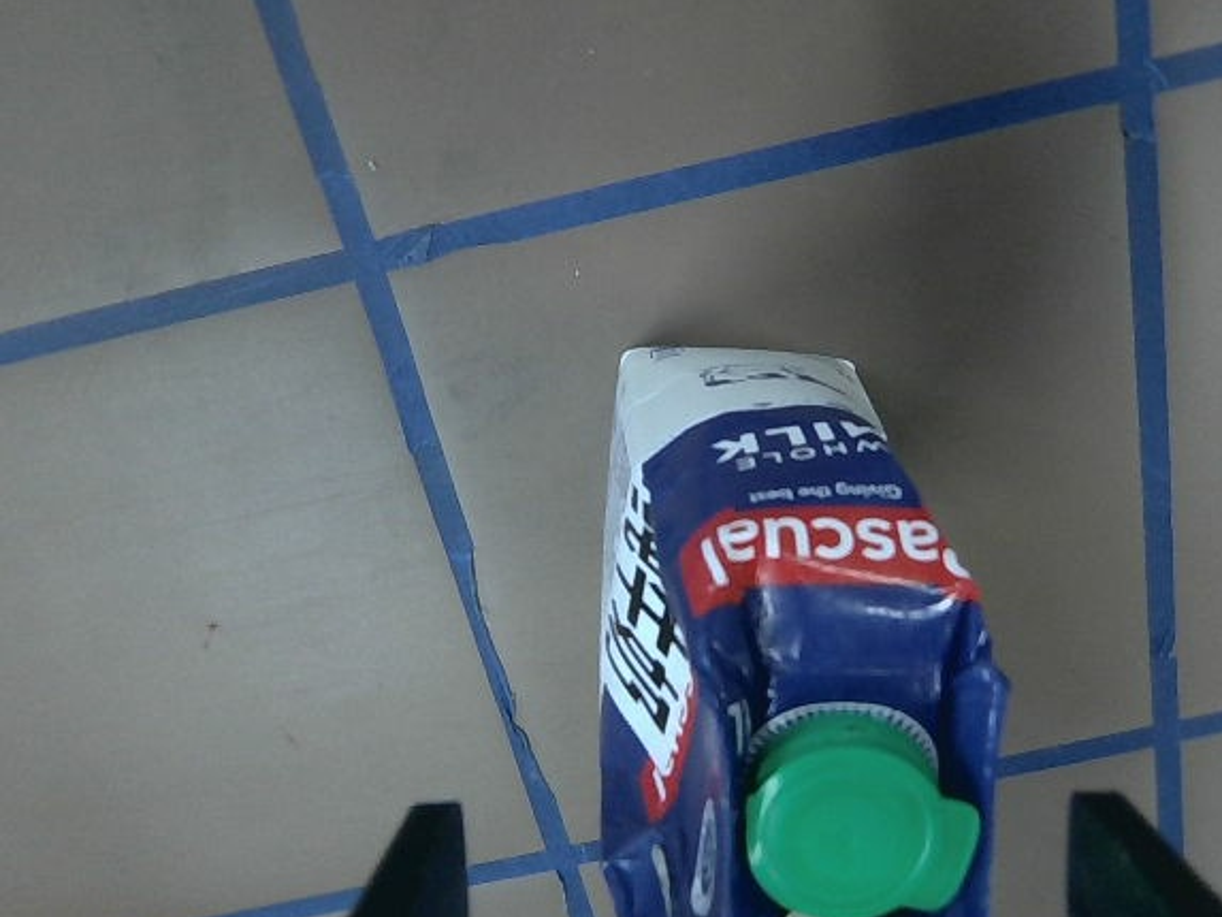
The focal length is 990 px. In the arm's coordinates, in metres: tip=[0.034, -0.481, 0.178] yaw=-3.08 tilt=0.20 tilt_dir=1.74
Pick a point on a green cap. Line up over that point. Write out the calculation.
Green cap: pixel (856, 839)
Spot straight below the gripper: (759, 817)
Error right in the image ≈ 0.013 m
Error up in the image ≈ 0.005 m, ignoring height (the point only appears below the landing spot because of the viewpoint)
Image right, in the arm's axes = (cos(yaw), sin(yaw)) = (cos(-3.08), sin(-3.08)) = (-0.998, -0.062)
Image up, in the arm's axes = (-sin(yaw), cos(yaw)) = (0.062, -0.998)
Move = error right × image right + error up × image up = 0.013 × (-0.998, -0.062) + 0.005 × (0.062, -0.998) = (-0.013, -0.006) m
Target = tip + move = (0.034, -0.481) + (-0.013, -0.006) = (0.021, -0.487) m
Distance to move = √((-0.013)² + (-0.006)²) = 0.014 m
Lined up already (within 0.02 m)? 0.014 < 0.02, so yes
